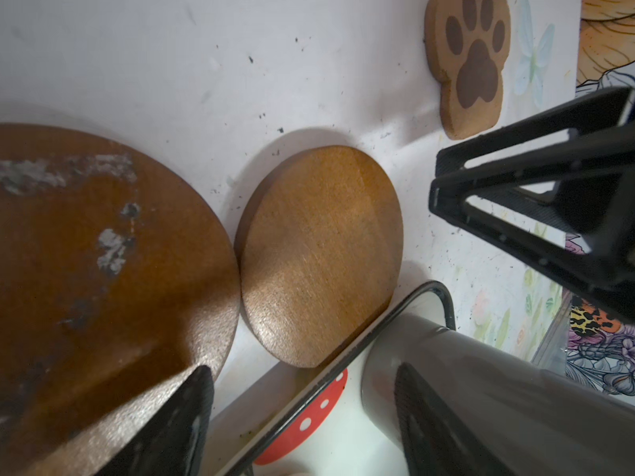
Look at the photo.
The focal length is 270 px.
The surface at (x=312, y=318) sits 14 cm from the camera.
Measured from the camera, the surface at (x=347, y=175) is 14 cm away.
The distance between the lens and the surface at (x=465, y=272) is 26 cm.
